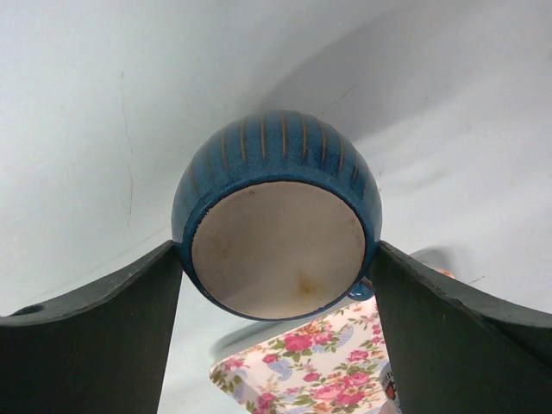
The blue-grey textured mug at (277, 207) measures 7.5 cm across.
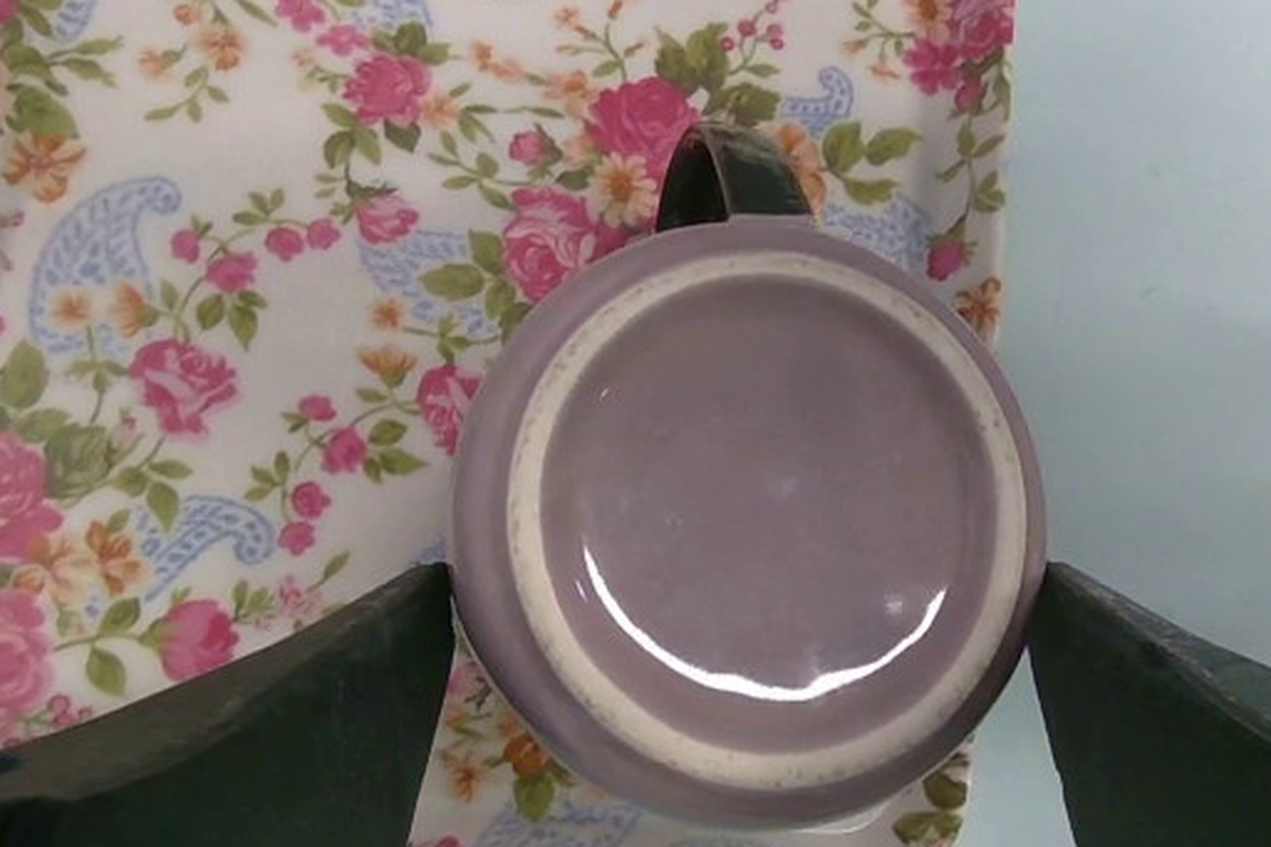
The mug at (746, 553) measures 7.8 cm across.
